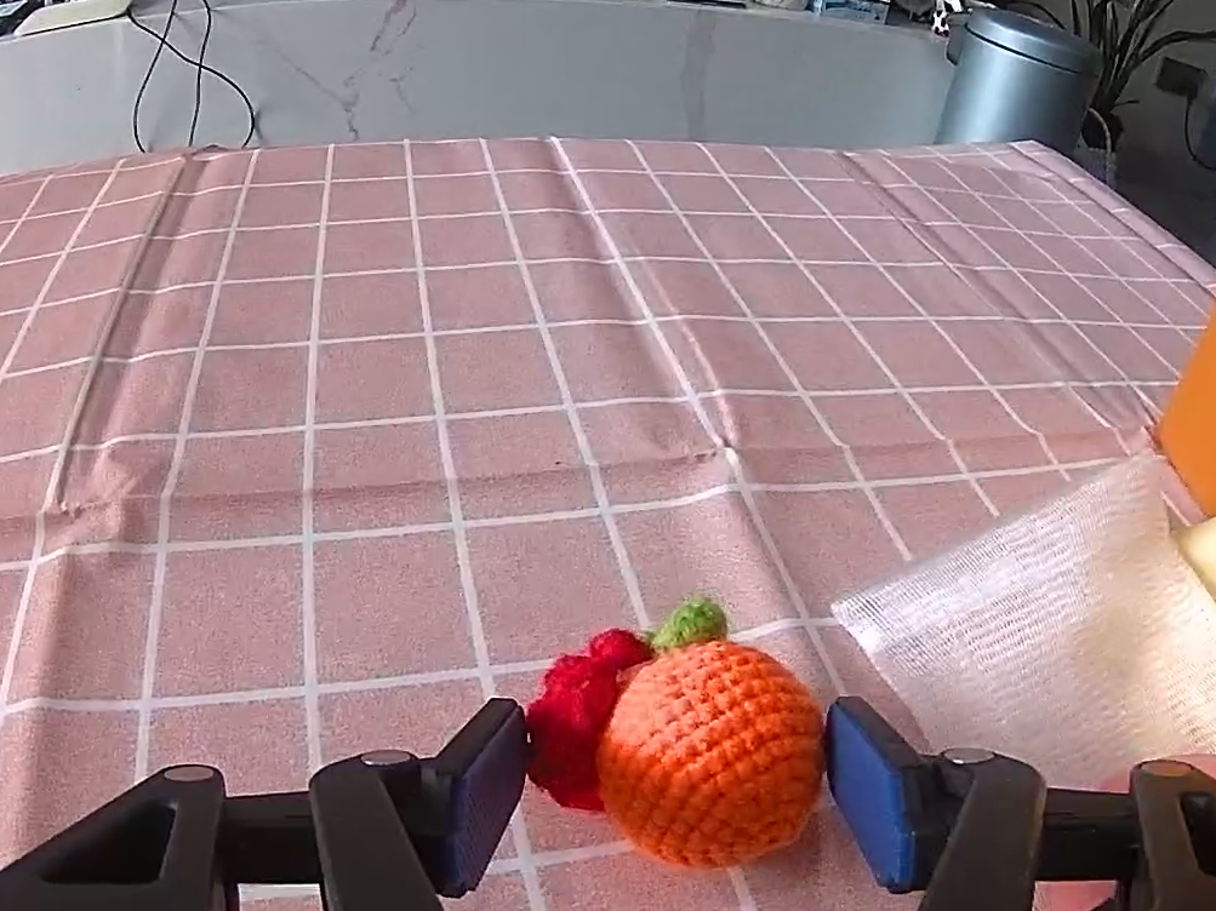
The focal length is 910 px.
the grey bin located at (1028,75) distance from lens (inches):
51.2
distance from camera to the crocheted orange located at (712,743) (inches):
5.6
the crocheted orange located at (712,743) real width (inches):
1.5
